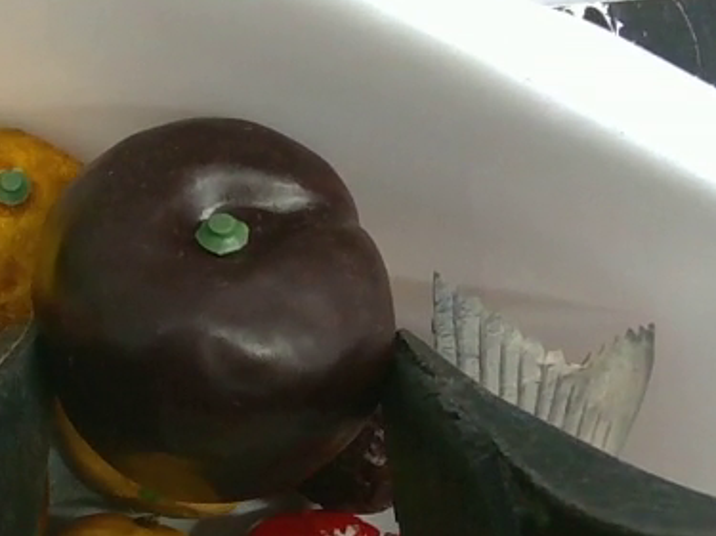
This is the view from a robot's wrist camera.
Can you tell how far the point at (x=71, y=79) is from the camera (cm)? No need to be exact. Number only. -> 13
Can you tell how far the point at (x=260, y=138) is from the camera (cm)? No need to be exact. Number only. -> 13
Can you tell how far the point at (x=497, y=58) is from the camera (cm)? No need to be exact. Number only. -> 12
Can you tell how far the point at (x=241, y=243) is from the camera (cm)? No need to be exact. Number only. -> 12
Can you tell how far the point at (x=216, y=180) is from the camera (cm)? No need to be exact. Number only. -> 13
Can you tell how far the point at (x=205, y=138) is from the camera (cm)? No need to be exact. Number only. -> 13
